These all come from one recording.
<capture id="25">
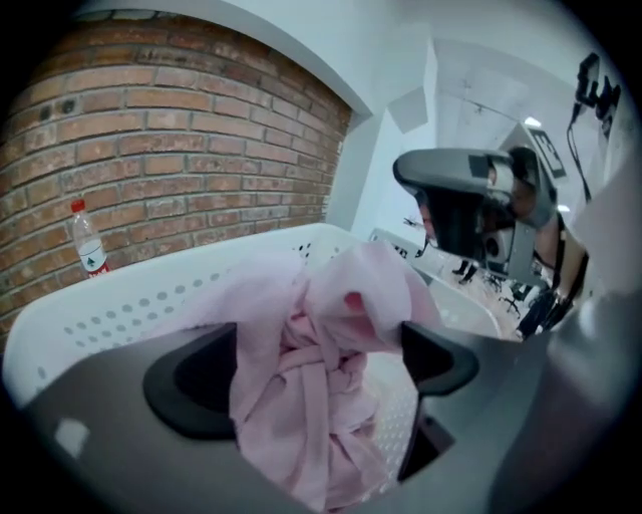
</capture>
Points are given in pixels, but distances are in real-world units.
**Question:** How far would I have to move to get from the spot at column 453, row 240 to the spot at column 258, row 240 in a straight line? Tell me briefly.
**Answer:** Somewhere around 191 mm.

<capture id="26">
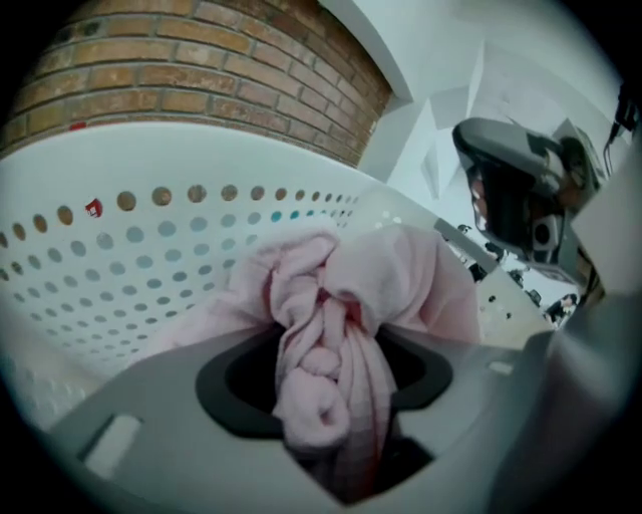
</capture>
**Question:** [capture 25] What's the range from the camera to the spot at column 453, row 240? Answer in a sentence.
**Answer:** The spot at column 453, row 240 sits about 119 mm away.

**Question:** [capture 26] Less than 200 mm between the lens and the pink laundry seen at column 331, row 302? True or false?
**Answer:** true

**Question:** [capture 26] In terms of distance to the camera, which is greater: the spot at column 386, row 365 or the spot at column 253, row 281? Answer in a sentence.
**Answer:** I think the spot at column 253, row 281.

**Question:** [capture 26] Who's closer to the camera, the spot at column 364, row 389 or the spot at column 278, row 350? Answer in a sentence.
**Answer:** The nearer one is the spot at column 364, row 389.

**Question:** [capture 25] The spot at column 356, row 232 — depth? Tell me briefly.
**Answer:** About 933 mm from the camera.

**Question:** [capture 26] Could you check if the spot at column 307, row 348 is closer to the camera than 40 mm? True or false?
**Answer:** false

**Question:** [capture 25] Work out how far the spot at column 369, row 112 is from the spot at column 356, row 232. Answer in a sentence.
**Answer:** That's roughly 677 mm.

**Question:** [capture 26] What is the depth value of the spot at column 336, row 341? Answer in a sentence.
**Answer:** The depth is 92 mm.

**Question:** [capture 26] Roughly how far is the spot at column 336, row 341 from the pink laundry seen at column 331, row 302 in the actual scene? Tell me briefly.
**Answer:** roughly 27 mm

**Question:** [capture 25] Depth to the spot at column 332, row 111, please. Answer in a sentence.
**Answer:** It's about 572 mm away.

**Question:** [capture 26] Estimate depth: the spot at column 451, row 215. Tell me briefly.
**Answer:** Estimated at 3882 mm.

